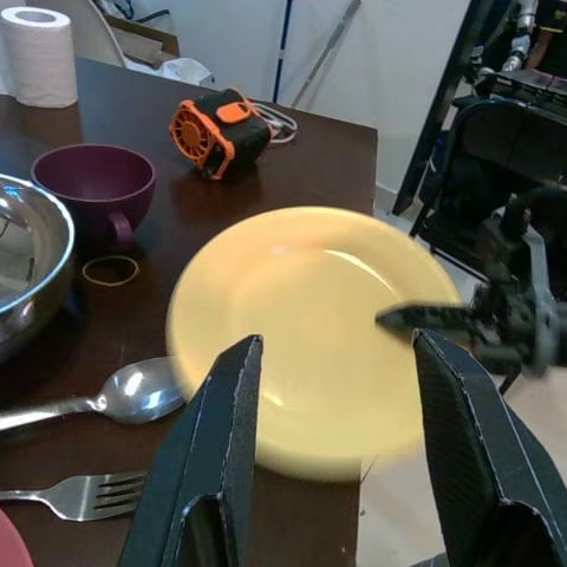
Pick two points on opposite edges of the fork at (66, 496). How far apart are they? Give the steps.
Actual size ≈ 2.2 cm
Opposite edges: (65, 480), (68, 520)
Size in the image = √((68 − 65)² + (520 − 480)²) = 40 px
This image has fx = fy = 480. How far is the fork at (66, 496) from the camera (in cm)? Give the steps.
Distance from the camera = focal length × actual size ÷ size in the image = 480 × 2.2 ÷ 40 = 26.4 cm
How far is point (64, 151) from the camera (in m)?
0.434
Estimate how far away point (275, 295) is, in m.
0.342
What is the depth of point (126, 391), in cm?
30.4
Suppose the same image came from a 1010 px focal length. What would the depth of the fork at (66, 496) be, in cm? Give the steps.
Distance from the camera = focal length × actual size ÷ size in the image = 1010 × 2.2 ÷ 40 = 55.5 cm
